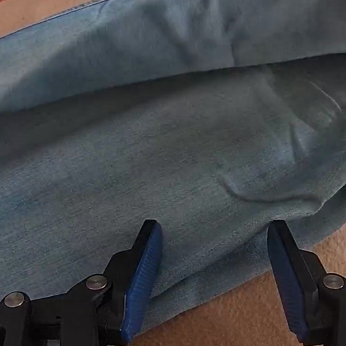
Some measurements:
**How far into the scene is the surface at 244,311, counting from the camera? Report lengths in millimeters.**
~115 millimeters

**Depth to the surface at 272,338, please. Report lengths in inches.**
~4.2 inches

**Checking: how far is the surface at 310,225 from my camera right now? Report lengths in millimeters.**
~133 millimeters

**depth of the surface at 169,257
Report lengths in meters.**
~0.120 meters

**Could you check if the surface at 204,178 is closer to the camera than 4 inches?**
no

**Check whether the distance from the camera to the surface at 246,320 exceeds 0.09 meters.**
yes

